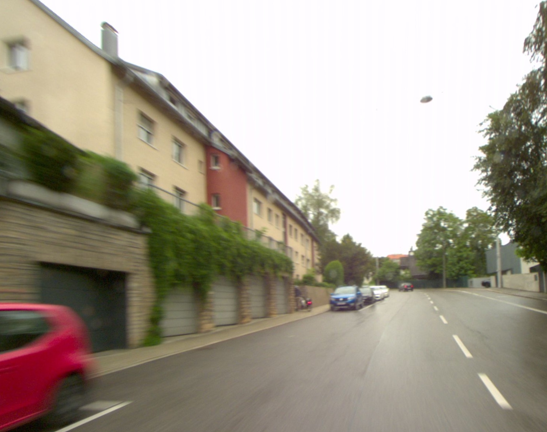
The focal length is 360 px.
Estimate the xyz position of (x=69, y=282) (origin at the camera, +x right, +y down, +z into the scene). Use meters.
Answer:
(-4.55, 1.62, 9.08)

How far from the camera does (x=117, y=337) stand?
9816mm

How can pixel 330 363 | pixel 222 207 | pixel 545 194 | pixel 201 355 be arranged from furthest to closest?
1. pixel 222 207
2. pixel 545 194
3. pixel 201 355
4. pixel 330 363

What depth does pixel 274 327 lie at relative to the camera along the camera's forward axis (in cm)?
1448

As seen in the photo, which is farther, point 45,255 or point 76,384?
point 45,255

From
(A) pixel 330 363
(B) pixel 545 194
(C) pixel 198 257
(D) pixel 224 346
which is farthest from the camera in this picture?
(B) pixel 545 194

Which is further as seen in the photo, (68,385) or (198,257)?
(198,257)

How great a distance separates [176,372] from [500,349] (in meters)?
7.23

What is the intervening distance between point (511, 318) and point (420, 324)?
367 centimetres

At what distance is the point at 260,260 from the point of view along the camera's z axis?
654 inches

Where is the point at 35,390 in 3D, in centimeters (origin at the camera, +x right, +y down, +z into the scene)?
(-247, 187, 402)

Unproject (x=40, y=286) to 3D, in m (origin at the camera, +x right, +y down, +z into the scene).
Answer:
(-4.69, 1.55, 8.29)

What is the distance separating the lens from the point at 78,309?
916cm

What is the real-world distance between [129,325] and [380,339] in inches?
268

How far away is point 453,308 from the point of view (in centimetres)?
1792

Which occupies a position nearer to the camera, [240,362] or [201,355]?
[240,362]

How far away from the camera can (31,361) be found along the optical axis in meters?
4.13

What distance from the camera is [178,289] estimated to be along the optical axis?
1180 cm

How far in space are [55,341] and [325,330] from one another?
9.81 metres

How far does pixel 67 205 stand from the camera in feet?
29.4

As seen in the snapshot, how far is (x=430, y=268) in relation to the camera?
5861 centimetres

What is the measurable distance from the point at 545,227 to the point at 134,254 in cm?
1830

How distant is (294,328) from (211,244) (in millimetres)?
4561
